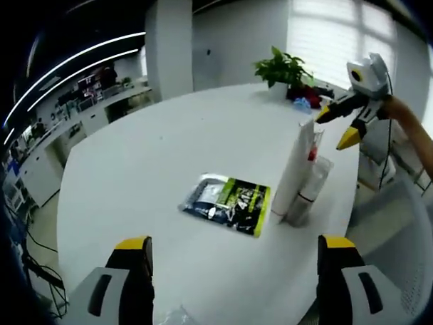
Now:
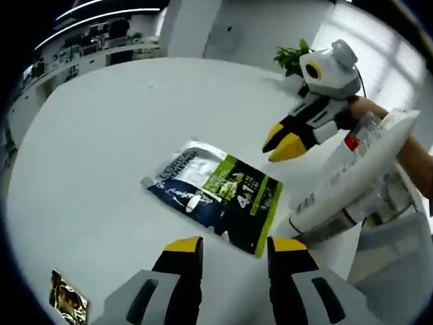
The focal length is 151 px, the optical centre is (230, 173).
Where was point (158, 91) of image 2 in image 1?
[168, 140]
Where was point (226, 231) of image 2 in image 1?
[234, 224]
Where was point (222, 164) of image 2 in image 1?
[226, 185]
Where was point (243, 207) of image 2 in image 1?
[243, 208]
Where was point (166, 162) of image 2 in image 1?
[190, 192]
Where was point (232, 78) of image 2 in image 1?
[223, 107]
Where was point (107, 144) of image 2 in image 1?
[146, 189]
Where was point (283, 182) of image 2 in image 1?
[269, 186]
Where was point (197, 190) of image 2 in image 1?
[213, 205]
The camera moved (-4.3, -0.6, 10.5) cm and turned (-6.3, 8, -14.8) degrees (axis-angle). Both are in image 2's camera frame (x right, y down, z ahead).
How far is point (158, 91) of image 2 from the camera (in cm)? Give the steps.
Same point in image 1: (168, 140)
Lens distortion: too large to triangulate
Estimated depth: about 31.7 cm
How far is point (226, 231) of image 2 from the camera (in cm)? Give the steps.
Same point in image 1: (234, 224)
Lens distortion: small
Without the rotation = (234, 224) rotated by (6.3, -8, 14.8) degrees = (202, 203)
Shift in y = 203 - 231 = -28 px
Pixels from centre = 203 - 173 = 30 px
Depth = (focal length * move down - pixels from centre * move ahead) / shift = (151 * (-0.6) - 30 * 10.5) / (-28) = (-90.6 - 315) / (-28) = -405.6 / (-28) = 14.5 cm
